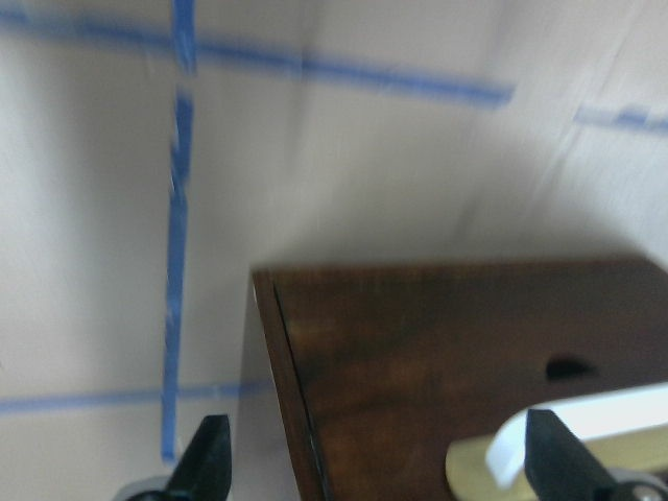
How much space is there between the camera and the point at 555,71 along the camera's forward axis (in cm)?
30.0

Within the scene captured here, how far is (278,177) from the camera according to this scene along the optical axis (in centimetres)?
29.4

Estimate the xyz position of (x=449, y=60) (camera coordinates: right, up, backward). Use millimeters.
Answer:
(60, 107, -276)

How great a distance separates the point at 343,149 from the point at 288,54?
0.07m

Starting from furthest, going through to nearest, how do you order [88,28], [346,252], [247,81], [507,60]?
[346,252]
[507,60]
[247,81]
[88,28]

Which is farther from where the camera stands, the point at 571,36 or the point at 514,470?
the point at 571,36

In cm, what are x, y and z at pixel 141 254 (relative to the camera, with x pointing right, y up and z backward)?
(-12.3, -0.2, -29.9)

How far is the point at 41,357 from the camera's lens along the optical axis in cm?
32.5

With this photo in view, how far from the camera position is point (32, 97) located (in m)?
0.23

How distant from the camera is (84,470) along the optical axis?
1.325ft

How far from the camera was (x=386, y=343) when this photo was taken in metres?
0.28

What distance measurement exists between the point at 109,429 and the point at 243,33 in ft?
1.04

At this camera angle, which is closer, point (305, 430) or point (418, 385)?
point (305, 430)

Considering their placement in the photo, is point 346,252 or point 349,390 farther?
point 346,252

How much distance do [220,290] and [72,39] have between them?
0.562 feet

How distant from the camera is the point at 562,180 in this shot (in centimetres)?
35.8

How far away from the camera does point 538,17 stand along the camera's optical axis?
27.4cm

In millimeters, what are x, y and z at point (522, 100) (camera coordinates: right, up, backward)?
(113, 94, -306)

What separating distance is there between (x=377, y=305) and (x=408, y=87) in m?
0.13

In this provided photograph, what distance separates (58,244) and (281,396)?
15.7 centimetres

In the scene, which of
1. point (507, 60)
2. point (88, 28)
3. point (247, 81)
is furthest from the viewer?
point (507, 60)

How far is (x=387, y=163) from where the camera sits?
12.12 inches

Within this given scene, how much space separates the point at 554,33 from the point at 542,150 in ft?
0.26
